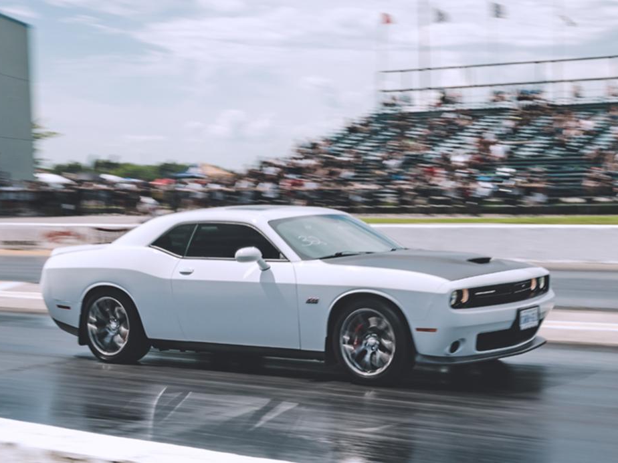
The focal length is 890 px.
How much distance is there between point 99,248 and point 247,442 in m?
3.48

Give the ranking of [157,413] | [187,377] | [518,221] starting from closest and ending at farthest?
[157,413]
[187,377]
[518,221]

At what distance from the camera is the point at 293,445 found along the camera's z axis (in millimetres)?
5071

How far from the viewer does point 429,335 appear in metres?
6.22

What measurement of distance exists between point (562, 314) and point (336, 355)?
14.7 ft

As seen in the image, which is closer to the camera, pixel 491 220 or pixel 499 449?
pixel 499 449

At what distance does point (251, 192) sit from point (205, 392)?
25.1 m

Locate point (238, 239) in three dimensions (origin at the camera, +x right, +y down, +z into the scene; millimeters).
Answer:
(-580, 66, 7323)

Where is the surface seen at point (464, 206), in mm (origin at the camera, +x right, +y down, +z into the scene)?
(4852, -772, 27748)

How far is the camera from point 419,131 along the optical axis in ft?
111

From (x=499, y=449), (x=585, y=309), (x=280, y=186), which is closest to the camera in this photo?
(x=499, y=449)

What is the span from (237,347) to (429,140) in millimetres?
26012

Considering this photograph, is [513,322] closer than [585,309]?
Yes

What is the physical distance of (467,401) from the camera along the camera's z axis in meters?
6.05

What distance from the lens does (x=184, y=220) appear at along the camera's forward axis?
7660 mm

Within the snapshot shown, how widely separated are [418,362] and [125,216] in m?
30.6

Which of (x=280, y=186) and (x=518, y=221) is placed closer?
(x=518, y=221)

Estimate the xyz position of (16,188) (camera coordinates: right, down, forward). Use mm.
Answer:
(-12537, -1834, 38172)

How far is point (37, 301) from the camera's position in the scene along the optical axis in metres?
12.4

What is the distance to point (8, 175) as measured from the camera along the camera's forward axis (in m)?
47.0

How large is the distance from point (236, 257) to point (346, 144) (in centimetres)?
2954

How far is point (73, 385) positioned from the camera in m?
7.02

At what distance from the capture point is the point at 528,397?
6.18 m
